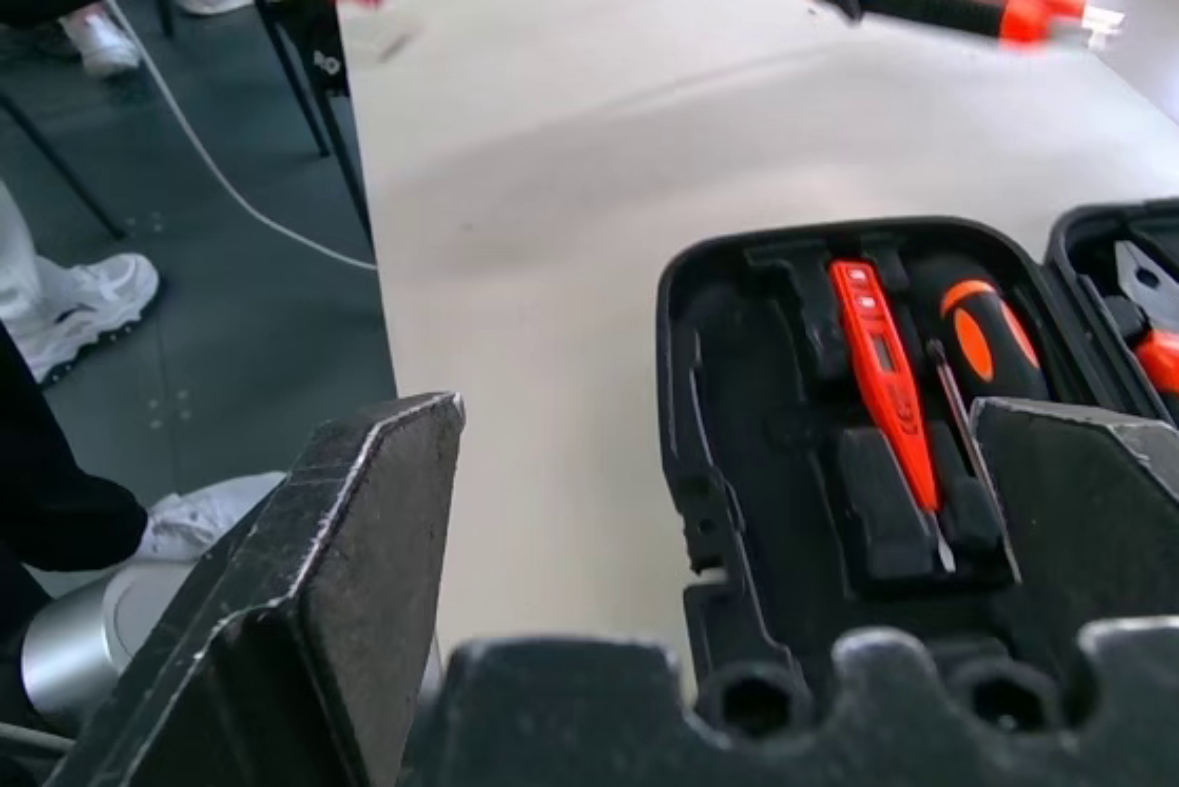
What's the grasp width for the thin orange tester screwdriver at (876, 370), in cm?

1.9cm.

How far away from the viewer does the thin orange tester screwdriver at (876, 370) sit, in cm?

27.2cm.

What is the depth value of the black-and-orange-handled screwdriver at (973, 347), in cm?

27.7cm.

